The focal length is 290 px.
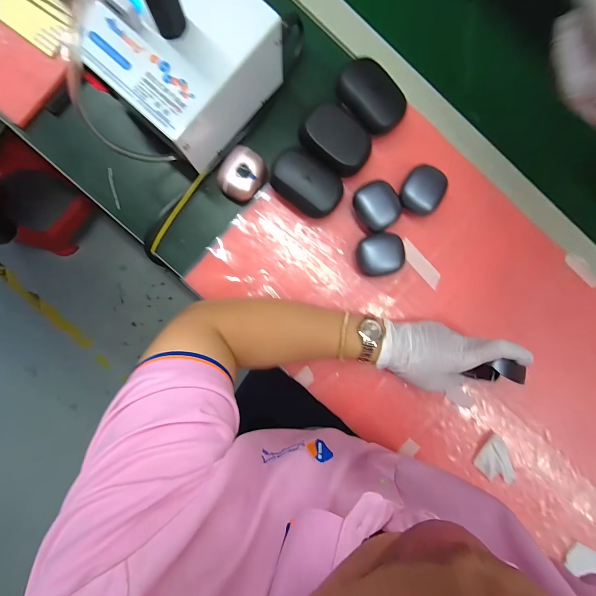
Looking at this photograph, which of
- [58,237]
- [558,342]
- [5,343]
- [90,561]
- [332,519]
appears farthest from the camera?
[5,343]

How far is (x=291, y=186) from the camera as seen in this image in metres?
0.332

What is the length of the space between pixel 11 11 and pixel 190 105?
0.935 ft

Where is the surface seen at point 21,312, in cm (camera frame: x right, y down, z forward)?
(-115.7, 6.1, 122.0)

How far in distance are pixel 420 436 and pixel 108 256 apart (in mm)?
1083

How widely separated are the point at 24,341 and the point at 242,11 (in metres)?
1.511

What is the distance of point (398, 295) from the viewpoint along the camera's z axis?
0.364 metres

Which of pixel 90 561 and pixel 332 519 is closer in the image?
pixel 90 561

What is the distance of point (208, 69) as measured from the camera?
271 mm

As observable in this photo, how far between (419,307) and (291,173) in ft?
0.736

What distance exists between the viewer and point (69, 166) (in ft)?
1.185

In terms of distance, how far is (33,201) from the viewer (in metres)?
0.848

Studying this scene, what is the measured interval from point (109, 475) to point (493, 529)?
0.276 m

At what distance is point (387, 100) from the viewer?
33.3 cm

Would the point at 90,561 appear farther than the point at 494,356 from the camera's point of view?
No

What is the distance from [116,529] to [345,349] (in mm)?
227

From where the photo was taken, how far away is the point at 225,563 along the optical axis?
15.3 cm

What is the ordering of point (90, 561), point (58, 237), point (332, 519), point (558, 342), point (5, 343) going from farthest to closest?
point (5, 343) > point (58, 237) > point (558, 342) > point (332, 519) > point (90, 561)

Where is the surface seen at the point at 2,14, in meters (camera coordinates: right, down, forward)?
(-0.339, -0.325, 0.334)

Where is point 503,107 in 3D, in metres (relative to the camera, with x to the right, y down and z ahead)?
(0.448, -0.416, 0.635)

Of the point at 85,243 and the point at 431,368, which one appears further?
the point at 85,243

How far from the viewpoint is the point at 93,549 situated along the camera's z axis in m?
0.144

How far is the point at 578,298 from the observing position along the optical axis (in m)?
0.386
